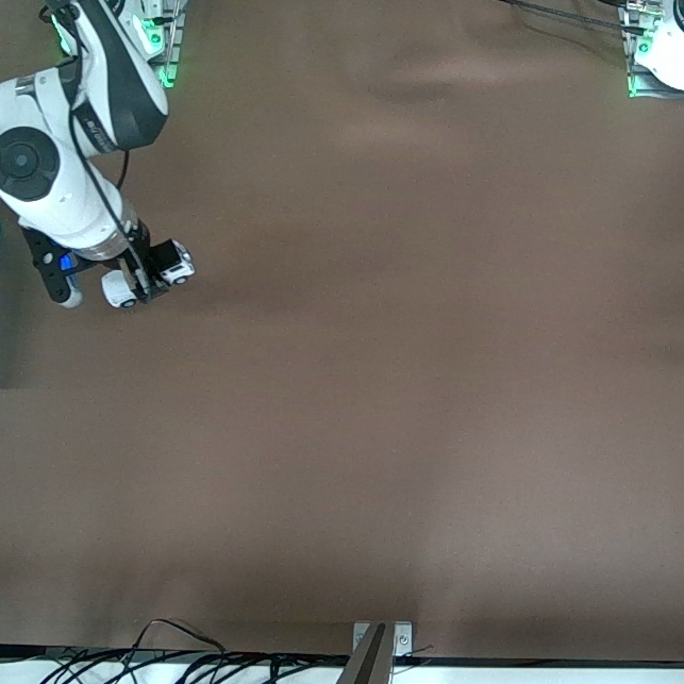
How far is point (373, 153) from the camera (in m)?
1.208
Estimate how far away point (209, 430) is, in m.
1.053
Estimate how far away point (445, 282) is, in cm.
113.1
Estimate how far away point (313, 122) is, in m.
1.224
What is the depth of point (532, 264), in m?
1.143
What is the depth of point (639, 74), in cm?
126.2
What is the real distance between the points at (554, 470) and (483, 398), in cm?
15.0
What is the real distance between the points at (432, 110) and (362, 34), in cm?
20.9
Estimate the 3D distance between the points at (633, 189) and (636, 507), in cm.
52.9
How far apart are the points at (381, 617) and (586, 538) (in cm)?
31.4
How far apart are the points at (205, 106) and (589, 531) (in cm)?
95.4
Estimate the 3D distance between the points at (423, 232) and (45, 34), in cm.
79.1
